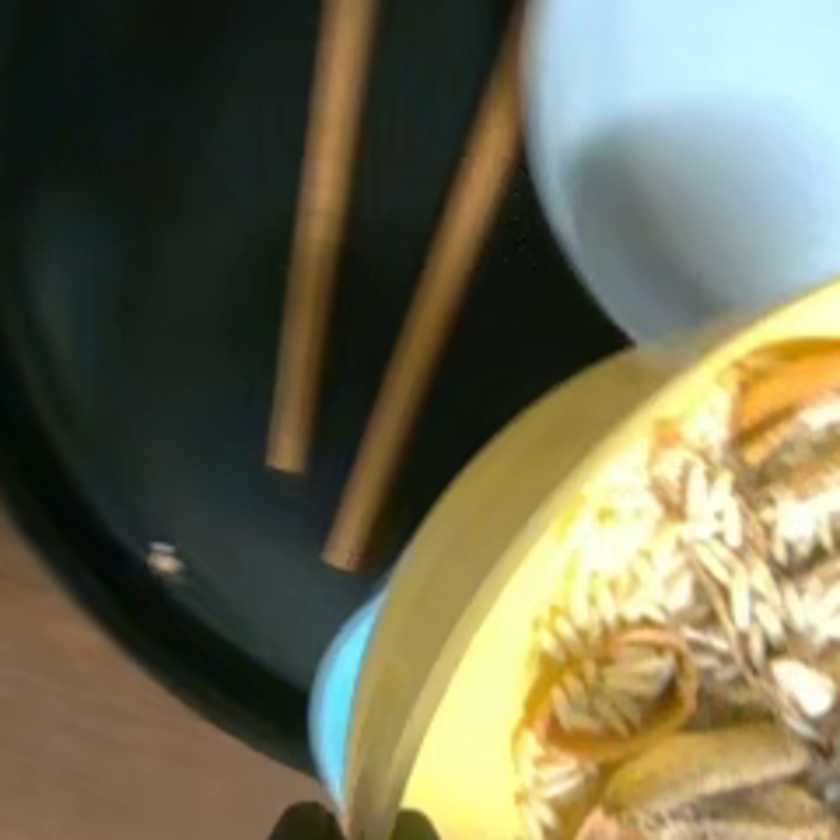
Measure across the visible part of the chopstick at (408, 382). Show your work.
Actual span ≈ 14.4 cm
Opposite edges: (342, 569), (517, 74)
Apparent span = √((517 - 342)² + (569 - 74)²) = 525 px
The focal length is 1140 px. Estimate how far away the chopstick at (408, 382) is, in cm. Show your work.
Distance = focal length × actual span / apparent span = 1140 × 14.4 / 525 = 31.3 cm
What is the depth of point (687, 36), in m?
0.291
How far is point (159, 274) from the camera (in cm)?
31.6
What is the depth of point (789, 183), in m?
0.297
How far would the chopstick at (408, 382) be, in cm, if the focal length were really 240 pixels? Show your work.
Distance = focal length × actual span / apparent span = 240 × 14.4 / 525 = 6.6 cm
